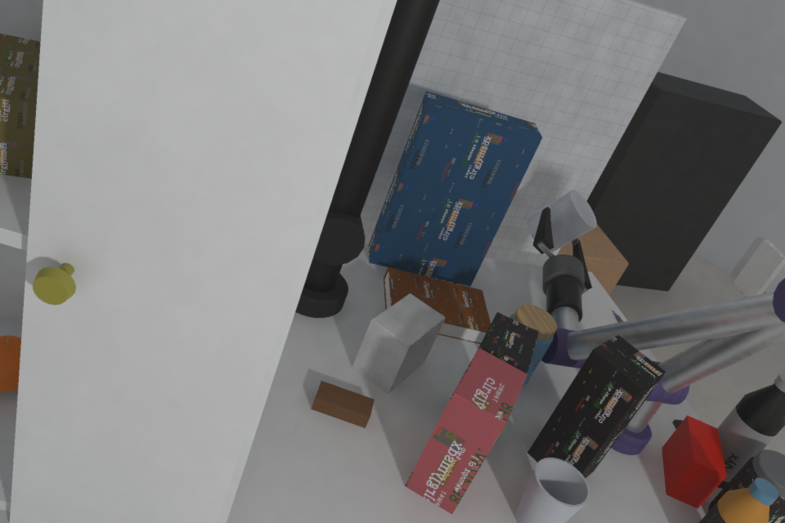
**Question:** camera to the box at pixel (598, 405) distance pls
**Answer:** The camera is 0.908 m from the box at pixel (598, 405).

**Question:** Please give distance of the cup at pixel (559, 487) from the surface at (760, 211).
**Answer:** Around 3.117 m, point to point.

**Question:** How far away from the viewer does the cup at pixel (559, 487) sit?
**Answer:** About 0.902 m.

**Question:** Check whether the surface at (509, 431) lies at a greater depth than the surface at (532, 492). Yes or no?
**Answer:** Yes.

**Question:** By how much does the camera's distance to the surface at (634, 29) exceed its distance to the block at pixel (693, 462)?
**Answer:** I'd say 0.347 m.

